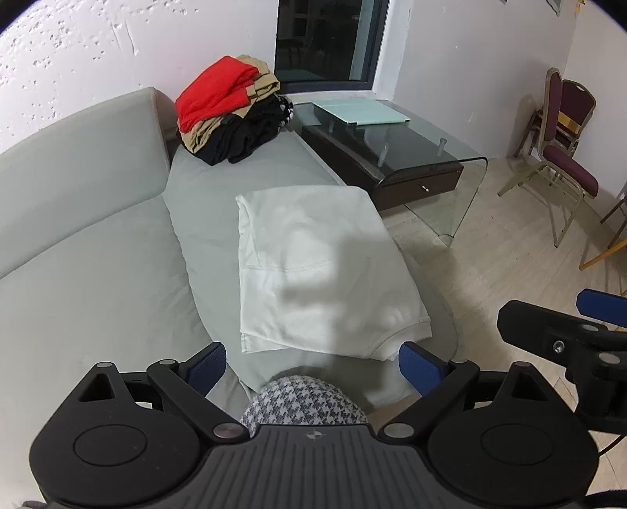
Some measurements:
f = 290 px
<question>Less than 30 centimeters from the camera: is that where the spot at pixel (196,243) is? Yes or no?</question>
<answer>no</answer>
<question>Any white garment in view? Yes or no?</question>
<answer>yes</answer>
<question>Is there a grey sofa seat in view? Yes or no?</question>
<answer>yes</answer>
